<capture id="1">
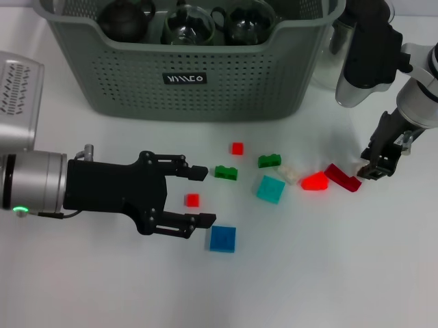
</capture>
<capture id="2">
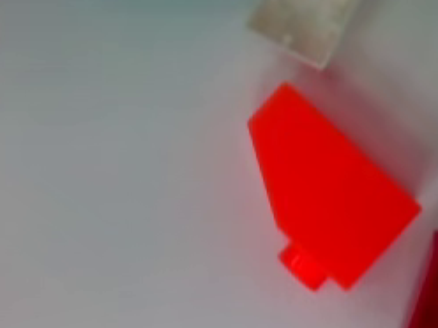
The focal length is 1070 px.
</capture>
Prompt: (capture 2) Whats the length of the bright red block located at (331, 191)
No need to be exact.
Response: 0.03 m

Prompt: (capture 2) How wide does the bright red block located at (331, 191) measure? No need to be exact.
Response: 0.02 m

